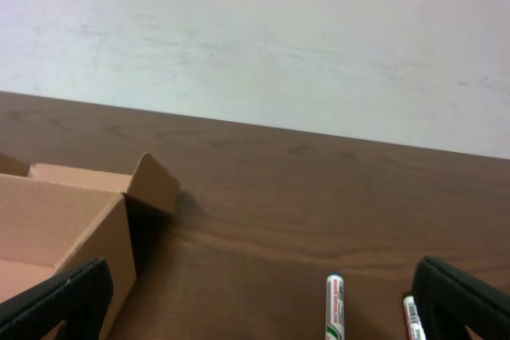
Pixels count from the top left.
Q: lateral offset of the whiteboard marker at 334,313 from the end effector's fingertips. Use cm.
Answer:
Right 6.6 cm.
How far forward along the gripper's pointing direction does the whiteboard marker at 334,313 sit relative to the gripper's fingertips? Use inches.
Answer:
4.4 in.
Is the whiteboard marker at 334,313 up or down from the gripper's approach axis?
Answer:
Down.
